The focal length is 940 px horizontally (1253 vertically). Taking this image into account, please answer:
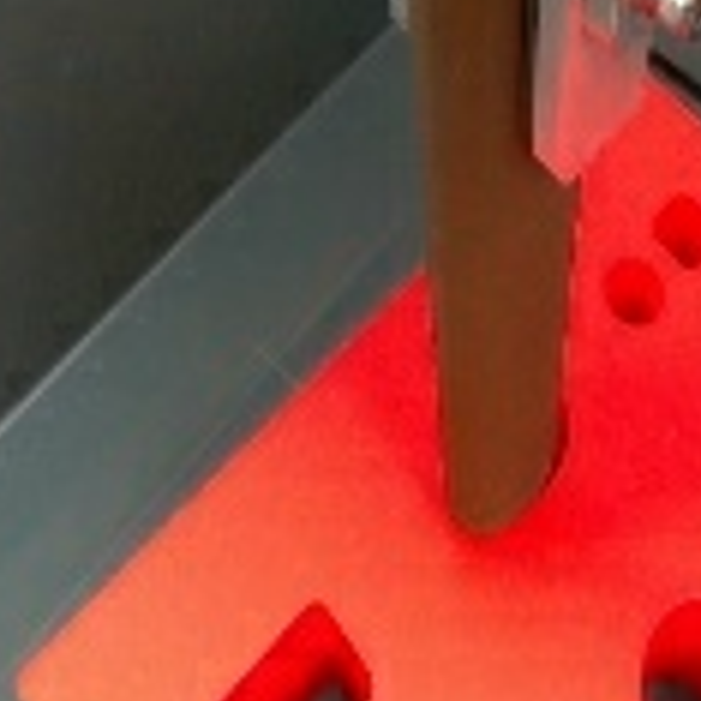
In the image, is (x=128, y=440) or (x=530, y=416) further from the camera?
(x=128, y=440)

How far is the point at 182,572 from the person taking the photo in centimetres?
24.5

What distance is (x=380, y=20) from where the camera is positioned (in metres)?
0.379

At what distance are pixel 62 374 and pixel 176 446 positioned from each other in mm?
45

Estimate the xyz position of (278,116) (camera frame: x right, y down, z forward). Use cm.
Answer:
(-2.7, -6.7, 35.9)

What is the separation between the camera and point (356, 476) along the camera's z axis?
0.252 metres

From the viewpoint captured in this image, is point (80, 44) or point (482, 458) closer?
point (482, 458)

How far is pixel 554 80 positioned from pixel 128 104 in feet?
0.728

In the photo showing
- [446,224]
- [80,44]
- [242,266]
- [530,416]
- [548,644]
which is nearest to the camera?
[446,224]

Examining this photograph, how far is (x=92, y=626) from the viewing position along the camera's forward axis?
242 mm

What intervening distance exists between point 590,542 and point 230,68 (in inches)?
7.16

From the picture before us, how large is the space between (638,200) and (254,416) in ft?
0.442

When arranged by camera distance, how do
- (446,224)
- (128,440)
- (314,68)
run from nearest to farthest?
(446,224) → (128,440) → (314,68)

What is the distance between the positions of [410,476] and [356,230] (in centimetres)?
11.0

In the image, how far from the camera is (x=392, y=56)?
376 mm

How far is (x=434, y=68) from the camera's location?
12.6 centimetres

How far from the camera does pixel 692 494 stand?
24.2 cm

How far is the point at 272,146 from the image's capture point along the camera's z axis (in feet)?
1.184

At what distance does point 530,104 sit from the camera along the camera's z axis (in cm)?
12.9

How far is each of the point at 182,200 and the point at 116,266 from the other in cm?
2.9

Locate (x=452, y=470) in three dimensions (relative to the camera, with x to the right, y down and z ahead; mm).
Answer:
(24, 21, 219)

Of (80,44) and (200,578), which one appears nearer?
(200,578)

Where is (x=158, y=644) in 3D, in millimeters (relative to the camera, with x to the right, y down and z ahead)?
(-45, 52, 239)
